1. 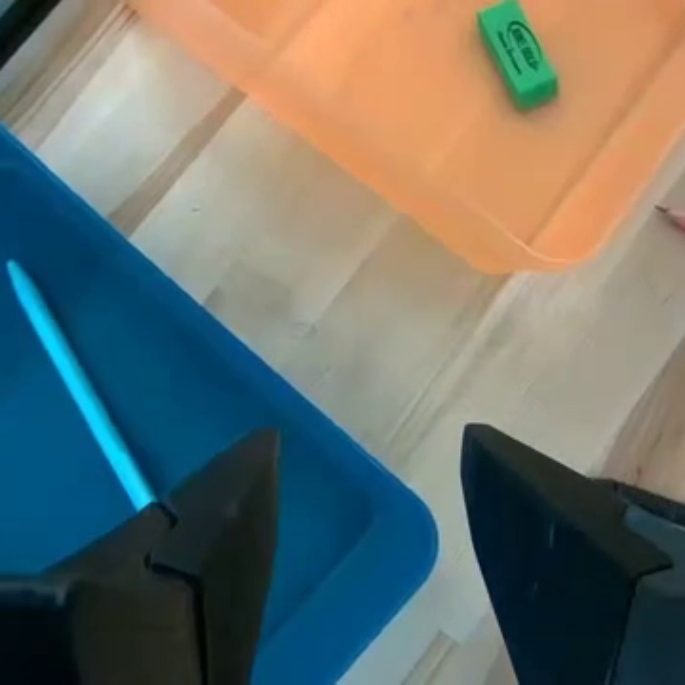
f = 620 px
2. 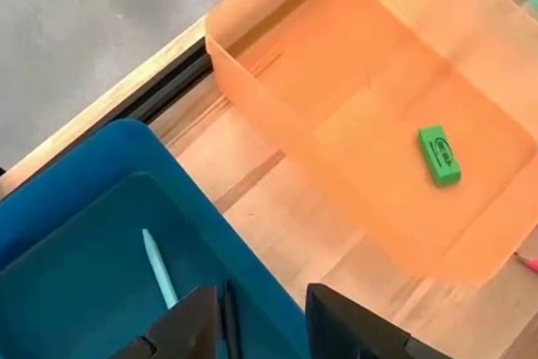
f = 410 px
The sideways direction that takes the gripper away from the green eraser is left.
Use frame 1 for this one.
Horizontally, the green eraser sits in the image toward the right.
